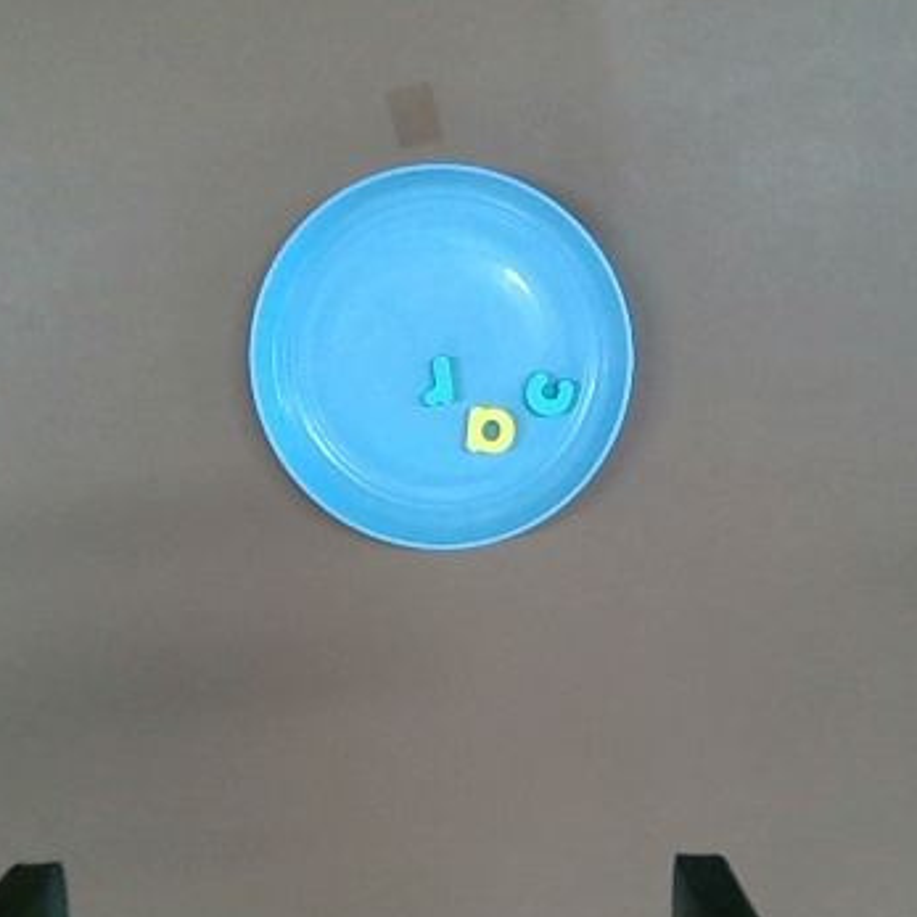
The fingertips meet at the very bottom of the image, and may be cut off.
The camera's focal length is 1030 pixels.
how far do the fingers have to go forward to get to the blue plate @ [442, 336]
39.1cm
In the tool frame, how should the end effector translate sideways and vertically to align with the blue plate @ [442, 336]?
1.0cm to the right, 11.2cm up
